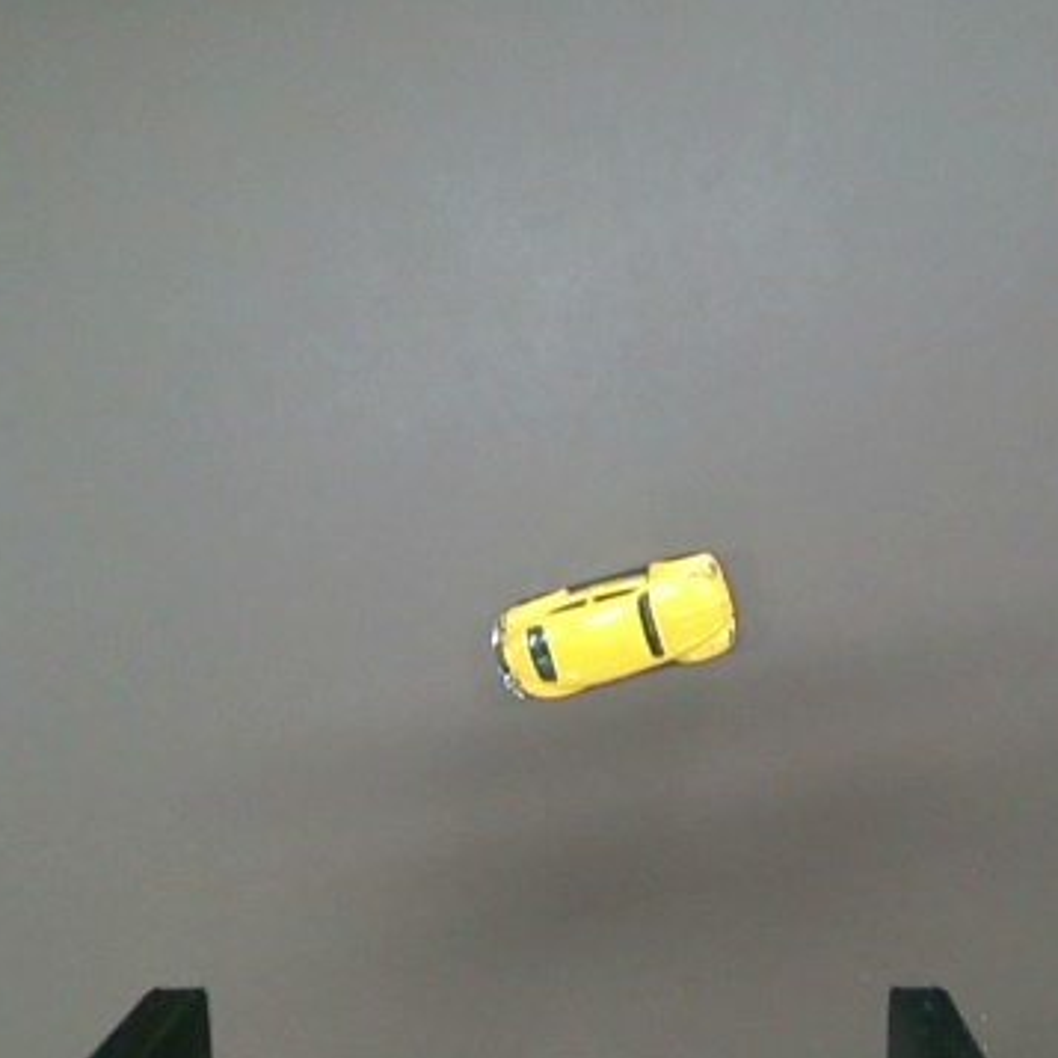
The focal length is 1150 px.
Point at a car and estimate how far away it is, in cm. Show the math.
Location: (567, 641)
Opposite edges: (497, 658), (730, 598)
Apparent size = √((730 − 497)² + (658 − 598)²) = 241 px
Actual size ≈ 10.8 cm
Distance from the camera = focal length × actual size ÷ apparent size = 1150 × 10.8 ÷ 241 = 51.5 cm
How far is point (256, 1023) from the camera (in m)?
0.557
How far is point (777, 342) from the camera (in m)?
0.516
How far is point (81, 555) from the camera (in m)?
0.530
